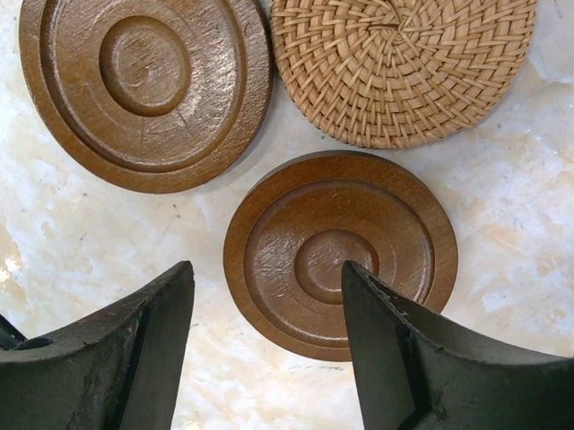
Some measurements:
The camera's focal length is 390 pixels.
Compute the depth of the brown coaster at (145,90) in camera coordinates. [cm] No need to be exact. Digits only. 17
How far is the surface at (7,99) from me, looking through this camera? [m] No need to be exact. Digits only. 0.18
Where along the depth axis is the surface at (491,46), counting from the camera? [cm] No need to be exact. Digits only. 15
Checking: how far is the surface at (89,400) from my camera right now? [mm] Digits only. 63
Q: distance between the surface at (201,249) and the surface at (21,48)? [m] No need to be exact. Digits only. 0.12
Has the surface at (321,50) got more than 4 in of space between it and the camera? Yep.
